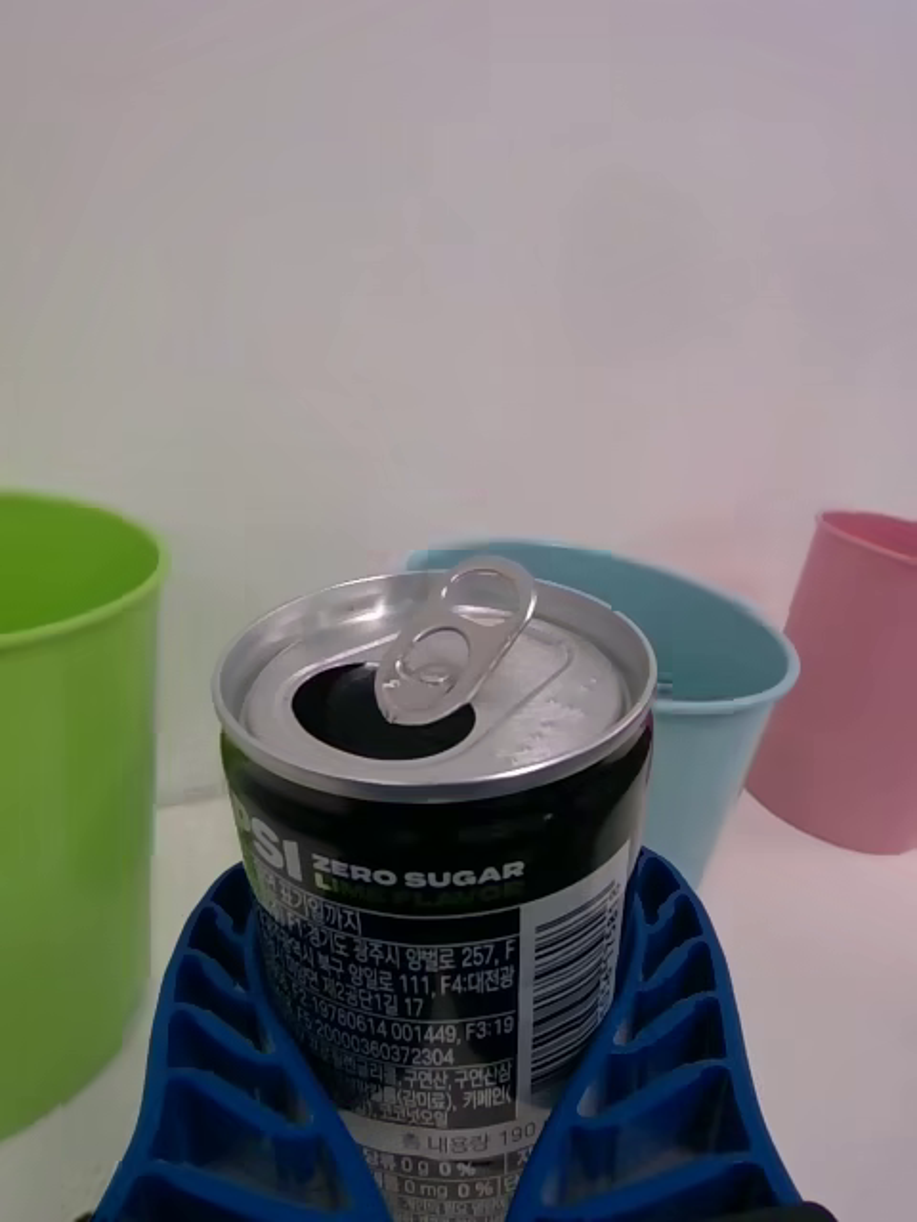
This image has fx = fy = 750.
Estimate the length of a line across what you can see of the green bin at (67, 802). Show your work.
True size ~ 25.8 cm
Edges: (82, 505), (82, 1089)
Apparent size = 1089 - 505 = 584 px
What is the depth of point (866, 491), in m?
0.732
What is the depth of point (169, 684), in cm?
46.0
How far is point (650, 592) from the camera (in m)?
0.379
